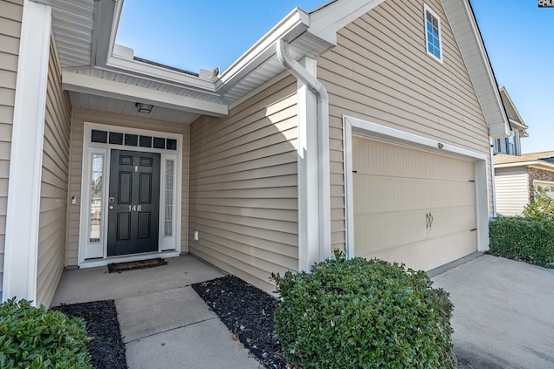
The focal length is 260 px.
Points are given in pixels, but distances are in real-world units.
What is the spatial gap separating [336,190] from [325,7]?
1816 millimetres

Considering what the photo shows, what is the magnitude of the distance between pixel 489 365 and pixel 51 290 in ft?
13.7

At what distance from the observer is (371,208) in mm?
3555

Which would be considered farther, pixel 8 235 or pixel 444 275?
pixel 444 275

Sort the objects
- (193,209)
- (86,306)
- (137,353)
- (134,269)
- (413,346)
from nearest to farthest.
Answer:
(413,346), (137,353), (86,306), (134,269), (193,209)

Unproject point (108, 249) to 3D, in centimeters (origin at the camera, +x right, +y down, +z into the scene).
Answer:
(-292, 114, 457)

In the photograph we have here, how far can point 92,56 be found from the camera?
2658 mm

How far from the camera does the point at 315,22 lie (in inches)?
94.9

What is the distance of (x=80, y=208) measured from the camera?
4.33 meters

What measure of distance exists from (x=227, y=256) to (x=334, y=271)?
233cm

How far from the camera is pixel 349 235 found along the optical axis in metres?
3.01

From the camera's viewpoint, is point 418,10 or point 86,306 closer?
point 86,306

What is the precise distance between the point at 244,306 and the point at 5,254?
2.01 meters

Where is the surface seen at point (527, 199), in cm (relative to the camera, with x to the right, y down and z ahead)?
(907, 54, 957)

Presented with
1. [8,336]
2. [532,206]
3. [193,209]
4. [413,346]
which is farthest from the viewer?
[532,206]

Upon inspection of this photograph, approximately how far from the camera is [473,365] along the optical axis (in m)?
2.10

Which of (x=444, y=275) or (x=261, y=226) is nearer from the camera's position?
(x=261, y=226)

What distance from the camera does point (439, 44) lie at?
501 cm

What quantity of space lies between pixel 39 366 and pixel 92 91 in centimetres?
305

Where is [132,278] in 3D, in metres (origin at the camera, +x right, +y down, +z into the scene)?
(-2.06, 1.34, 3.75)

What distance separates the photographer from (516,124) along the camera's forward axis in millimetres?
8994

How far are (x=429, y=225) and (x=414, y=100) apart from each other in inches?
83.4

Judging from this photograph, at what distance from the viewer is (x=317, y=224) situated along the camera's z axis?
8.86 feet
